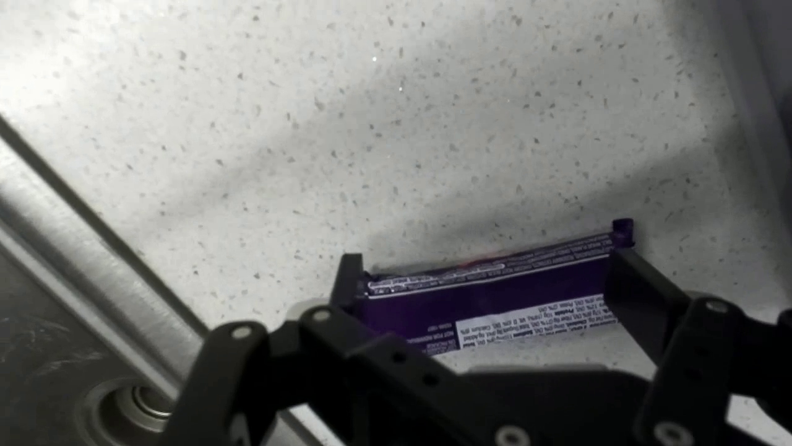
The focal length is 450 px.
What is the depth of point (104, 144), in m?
0.18
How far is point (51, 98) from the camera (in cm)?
17.3
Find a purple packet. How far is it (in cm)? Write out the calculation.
Location: (495, 293)
Edges: (487, 258), (505, 341)
Size in pixels = √((505 − 487)² + (341 − 258)²) = 85 px
Actual size ≈ 3.7 cm
Distance from the camera = focal length × actual size ÷ size in pixels = 450 × 3.7 ÷ 85 = 19.6 cm
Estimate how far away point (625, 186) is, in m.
0.19
